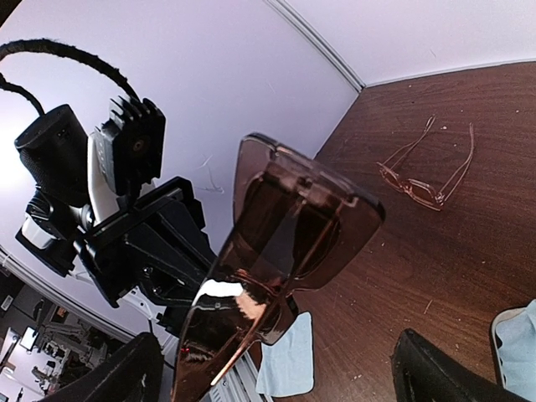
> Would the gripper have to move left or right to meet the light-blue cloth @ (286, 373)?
Right
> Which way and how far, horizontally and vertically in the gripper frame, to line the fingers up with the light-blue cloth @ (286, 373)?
Right 1.9 cm and down 30.6 cm
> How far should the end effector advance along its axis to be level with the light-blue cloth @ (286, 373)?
Roughly 17.6 cm
